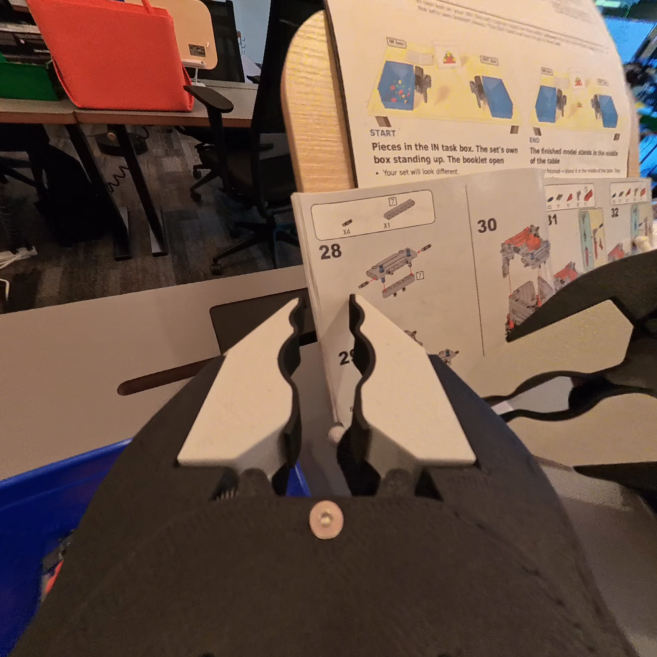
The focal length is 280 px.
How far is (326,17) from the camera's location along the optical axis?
0.139 metres

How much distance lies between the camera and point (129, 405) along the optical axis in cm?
31.1

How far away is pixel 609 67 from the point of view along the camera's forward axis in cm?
23.0

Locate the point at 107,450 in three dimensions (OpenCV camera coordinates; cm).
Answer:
(-15.2, 8.4, 19.0)

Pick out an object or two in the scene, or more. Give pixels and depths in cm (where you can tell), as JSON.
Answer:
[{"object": "small white knob", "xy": [334, 432], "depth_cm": 15.8}, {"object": "open instruction booklet", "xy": [409, 284], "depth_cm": 15.6}, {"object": "printed sheet", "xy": [462, 106], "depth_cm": 17.0}, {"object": "red bag", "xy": [113, 53], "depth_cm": 94.9}, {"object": "office chair", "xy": [231, 142]}, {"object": "wooden stand", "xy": [316, 106], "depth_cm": 13.9}]

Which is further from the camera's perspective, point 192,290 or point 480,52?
point 192,290

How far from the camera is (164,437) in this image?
68 millimetres

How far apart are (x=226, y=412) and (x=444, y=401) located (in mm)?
60

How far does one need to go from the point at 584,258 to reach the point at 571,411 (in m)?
0.166

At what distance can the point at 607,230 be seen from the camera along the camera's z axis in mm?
234

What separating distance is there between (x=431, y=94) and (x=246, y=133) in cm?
142.3

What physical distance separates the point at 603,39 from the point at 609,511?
464 millimetres

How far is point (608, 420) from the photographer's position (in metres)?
0.109

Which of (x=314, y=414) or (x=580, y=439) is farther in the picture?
(x=314, y=414)

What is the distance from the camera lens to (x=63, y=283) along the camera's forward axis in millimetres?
1354

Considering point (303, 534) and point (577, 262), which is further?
point (577, 262)

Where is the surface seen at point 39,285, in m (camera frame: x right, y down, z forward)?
(-1.389, -0.206, 1.324)

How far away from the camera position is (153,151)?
2.505 metres
